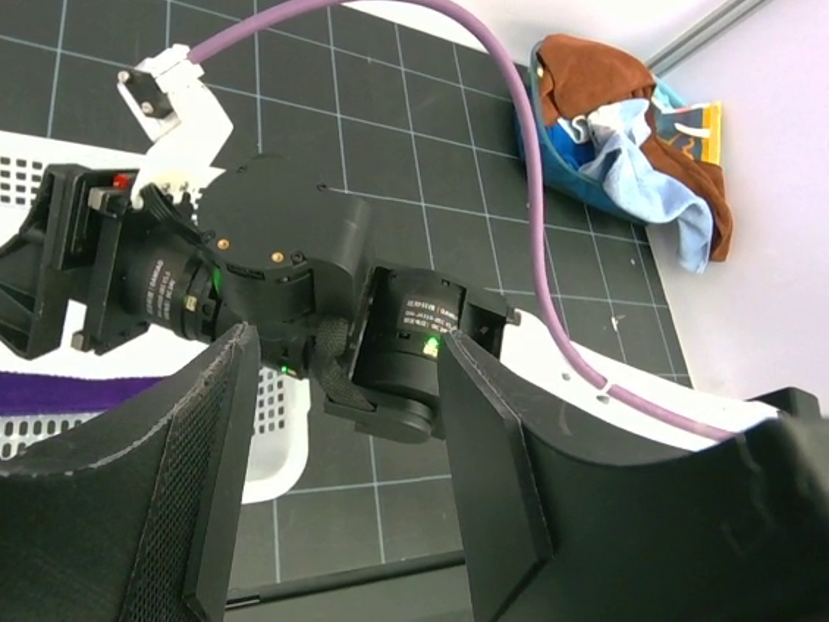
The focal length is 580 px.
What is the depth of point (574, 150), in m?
0.848
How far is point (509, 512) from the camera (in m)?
0.085
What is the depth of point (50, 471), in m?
0.061
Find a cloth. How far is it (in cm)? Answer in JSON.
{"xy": [655, 197], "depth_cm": 83.0}
